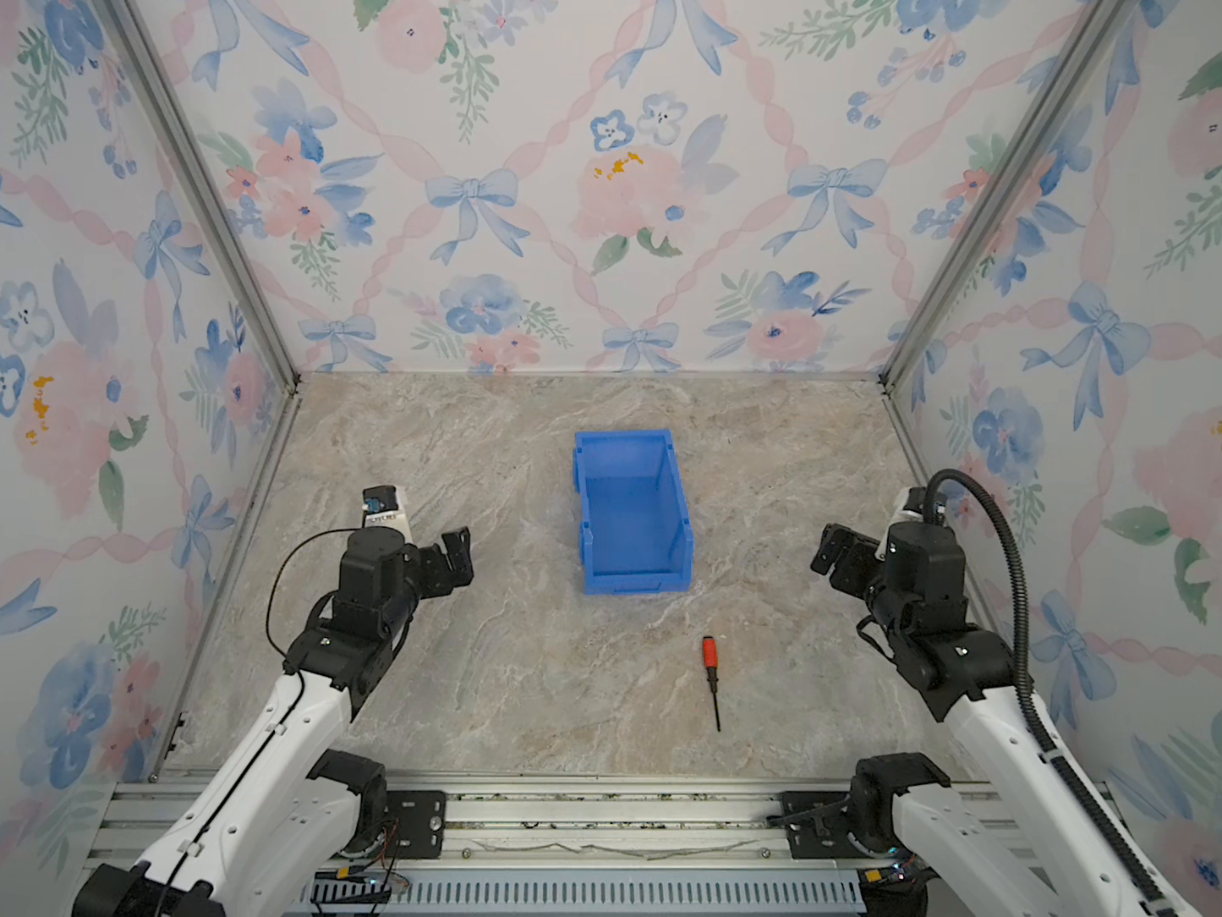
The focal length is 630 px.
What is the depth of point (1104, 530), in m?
0.782
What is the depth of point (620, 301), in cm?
113.4
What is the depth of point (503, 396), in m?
1.193
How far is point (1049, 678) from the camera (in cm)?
87.0
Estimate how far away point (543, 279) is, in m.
1.095
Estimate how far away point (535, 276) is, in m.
1.090
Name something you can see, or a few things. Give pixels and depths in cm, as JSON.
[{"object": "blue plastic bin", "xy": [633, 518], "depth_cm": 104.7}]
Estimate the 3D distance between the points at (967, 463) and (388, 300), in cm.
102.4
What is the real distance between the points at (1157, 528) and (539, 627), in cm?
74.9
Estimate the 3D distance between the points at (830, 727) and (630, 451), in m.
0.518
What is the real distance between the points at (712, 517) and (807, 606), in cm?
19.1
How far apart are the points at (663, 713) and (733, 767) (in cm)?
10.5
